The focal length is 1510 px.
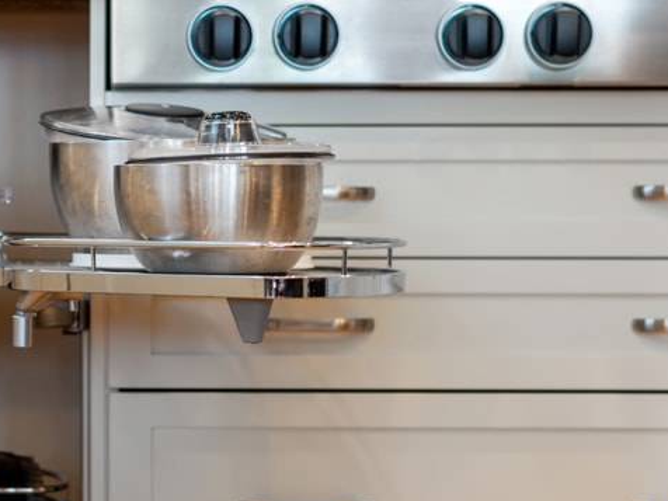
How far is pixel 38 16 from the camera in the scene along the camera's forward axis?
2185 millimetres

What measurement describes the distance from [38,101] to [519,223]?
0.80m

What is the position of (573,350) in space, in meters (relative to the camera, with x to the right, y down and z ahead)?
(0.28, 0.12, 1.78)

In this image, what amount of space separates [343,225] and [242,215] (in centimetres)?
51

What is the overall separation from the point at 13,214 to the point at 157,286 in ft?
3.56

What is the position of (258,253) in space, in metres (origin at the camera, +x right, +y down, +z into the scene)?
(-0.06, 0.00, 1.24)

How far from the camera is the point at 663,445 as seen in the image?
179 centimetres

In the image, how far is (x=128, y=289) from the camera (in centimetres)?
118

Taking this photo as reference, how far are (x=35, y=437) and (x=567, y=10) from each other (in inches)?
39.4

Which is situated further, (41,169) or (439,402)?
(41,169)

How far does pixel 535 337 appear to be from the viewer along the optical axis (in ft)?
5.84

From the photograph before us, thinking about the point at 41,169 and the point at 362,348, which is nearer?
the point at 362,348

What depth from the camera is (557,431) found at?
1.78 metres

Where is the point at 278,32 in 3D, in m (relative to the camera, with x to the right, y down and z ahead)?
(-0.06, -0.25, 1.73)

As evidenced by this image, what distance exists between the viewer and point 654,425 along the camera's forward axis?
1789 mm

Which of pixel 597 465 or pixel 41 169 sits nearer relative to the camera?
pixel 597 465

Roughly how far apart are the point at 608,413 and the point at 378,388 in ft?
0.88

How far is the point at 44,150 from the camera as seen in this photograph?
2201mm

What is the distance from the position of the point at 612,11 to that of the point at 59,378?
96cm

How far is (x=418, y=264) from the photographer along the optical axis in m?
1.77

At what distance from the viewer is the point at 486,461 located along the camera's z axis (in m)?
1.77
